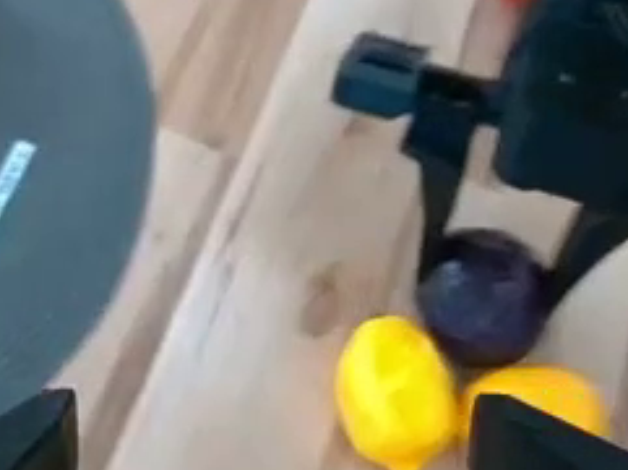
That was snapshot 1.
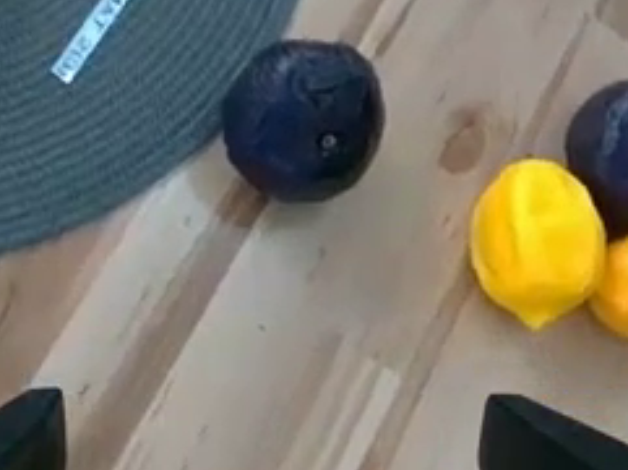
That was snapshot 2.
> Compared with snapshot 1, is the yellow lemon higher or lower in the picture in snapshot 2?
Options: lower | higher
higher
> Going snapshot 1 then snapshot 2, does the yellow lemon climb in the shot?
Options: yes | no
yes
